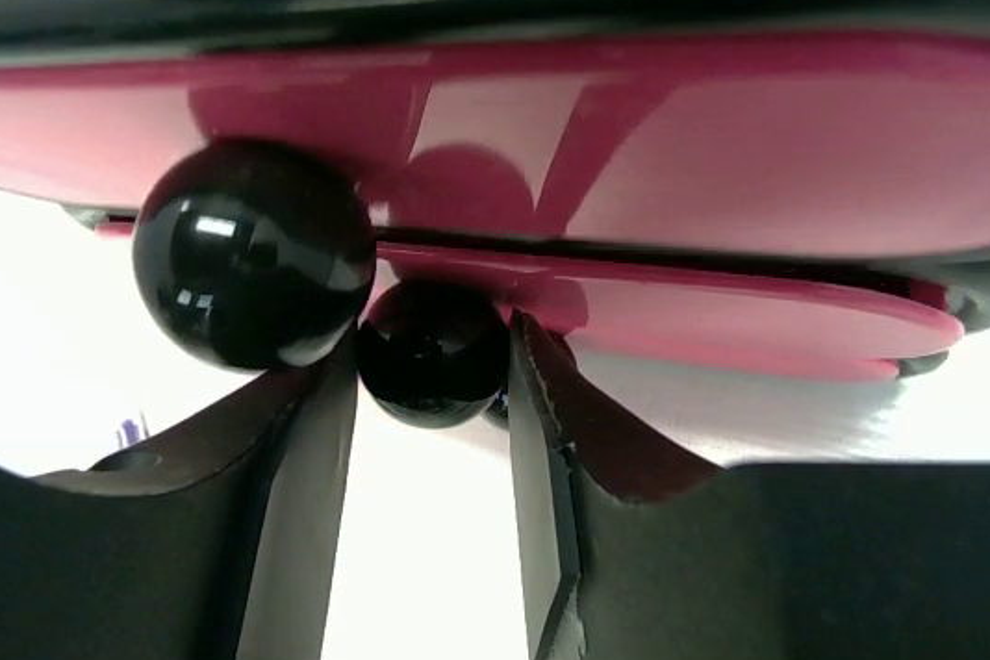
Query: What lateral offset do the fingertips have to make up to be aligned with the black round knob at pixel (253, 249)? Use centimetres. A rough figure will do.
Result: For the black round knob at pixel (253, 249): 2 centimetres left.
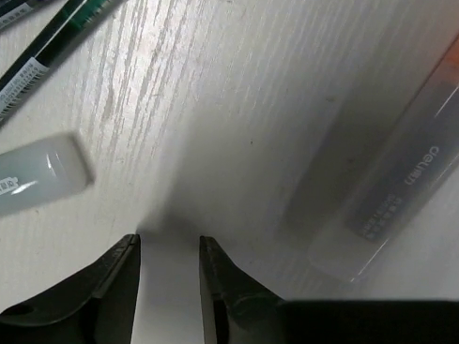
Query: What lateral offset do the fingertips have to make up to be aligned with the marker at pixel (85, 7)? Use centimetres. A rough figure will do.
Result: For the marker at pixel (85, 7): 3 centimetres left.
